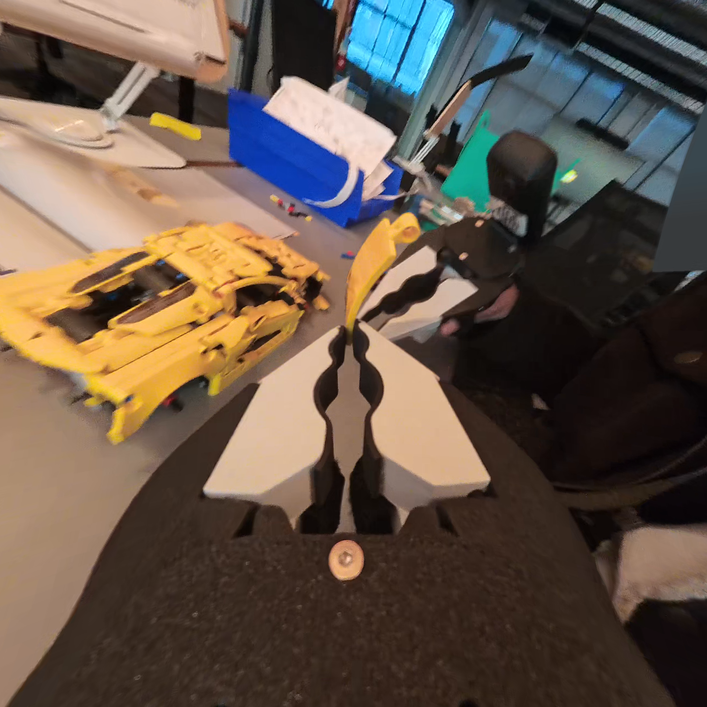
depth at the surface at (143, 273)	7 inches
lens-to-surface at (318, 81) distance	51 inches
the surface at (446, 156) camera depth	150 inches
sensor-to-surface at (691, 338) distance	10 inches
depth to the surface at (572, 396)	13 inches
camera proximity the surface at (442, 701) vs the surface at (120, 163)	the surface at (442, 701)
the surface at (143, 273) to the surface at (572, 396) dist	16 inches
